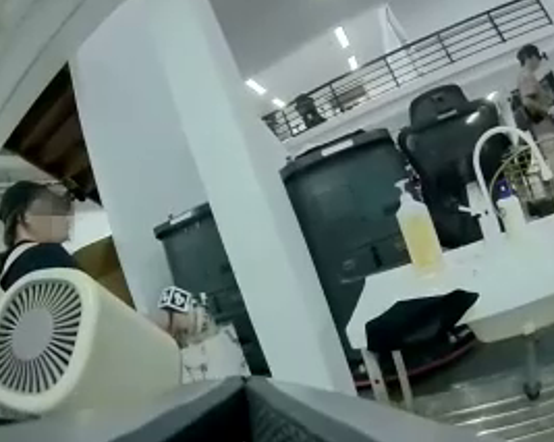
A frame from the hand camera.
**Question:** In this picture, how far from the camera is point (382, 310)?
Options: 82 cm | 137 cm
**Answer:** 82 cm

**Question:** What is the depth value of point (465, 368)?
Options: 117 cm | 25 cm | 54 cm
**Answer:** 117 cm

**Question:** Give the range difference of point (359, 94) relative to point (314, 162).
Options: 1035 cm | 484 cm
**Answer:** 484 cm

